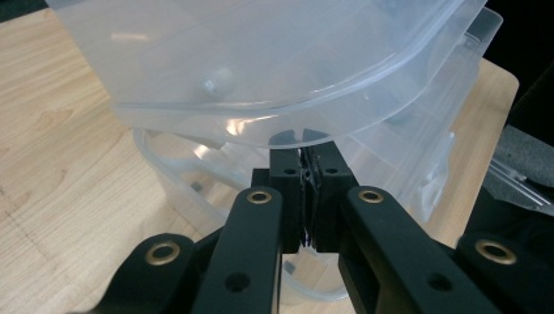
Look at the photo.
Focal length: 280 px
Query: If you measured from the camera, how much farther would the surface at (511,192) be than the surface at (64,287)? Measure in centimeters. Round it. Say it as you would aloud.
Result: Ninety-seven centimetres
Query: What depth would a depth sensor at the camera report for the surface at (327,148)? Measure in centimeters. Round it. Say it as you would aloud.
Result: Ten centimetres
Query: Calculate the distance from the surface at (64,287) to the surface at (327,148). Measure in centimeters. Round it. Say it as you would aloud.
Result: Twenty-five centimetres
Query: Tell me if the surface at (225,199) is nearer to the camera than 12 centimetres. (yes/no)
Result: No
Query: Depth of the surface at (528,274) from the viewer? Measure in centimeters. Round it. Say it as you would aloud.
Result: Five centimetres
